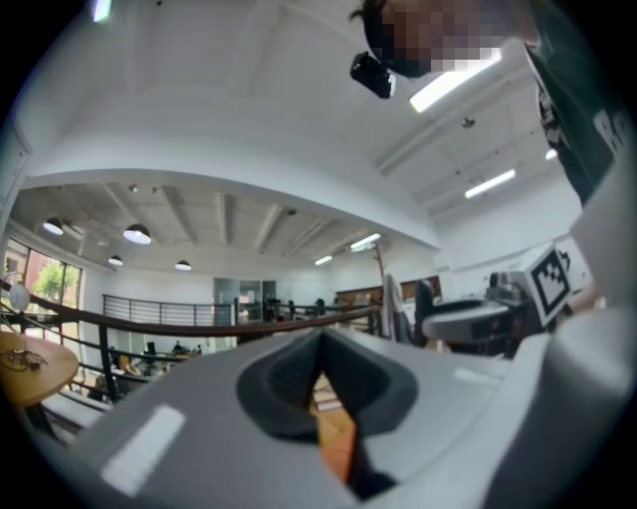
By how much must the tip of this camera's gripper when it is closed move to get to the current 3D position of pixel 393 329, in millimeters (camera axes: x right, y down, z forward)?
(670, 637, 1091)

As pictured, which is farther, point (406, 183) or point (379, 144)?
point (406, 183)

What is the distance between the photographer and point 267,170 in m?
1.269

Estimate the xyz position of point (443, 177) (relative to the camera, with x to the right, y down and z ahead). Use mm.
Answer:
(2960, -1836, 2735)

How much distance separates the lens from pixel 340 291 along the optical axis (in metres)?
6.169

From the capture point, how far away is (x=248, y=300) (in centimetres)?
595.5

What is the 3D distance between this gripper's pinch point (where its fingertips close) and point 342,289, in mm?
6217

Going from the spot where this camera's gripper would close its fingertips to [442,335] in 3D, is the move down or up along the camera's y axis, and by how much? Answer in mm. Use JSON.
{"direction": "down", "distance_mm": 28}

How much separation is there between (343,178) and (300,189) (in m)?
0.780

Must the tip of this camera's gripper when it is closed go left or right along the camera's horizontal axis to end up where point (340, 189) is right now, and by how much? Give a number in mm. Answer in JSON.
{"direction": "right", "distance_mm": 260}

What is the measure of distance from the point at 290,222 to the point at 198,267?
4.070 metres

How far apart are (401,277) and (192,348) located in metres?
9.984

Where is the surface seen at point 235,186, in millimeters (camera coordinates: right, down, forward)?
(-726, -589, 1136)

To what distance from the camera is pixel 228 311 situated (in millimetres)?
5225

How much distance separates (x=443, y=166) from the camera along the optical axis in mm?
2434

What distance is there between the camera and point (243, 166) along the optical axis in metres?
1.148

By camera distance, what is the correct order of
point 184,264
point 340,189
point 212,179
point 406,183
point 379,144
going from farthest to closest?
point 184,264, point 406,183, point 379,144, point 340,189, point 212,179

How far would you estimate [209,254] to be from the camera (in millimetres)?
5202

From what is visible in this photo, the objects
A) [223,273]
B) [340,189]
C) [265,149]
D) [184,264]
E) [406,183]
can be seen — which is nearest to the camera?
[265,149]

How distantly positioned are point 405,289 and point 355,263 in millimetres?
2133

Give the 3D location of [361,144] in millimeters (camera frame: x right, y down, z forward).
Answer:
(752, -1943, 2252)

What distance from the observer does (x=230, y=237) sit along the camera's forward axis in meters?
5.184

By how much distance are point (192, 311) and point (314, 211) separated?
6.175 metres

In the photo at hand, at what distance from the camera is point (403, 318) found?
1.202 metres

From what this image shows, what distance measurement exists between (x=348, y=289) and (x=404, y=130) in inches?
211.57

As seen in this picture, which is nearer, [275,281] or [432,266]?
[432,266]

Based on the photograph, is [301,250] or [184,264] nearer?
[184,264]
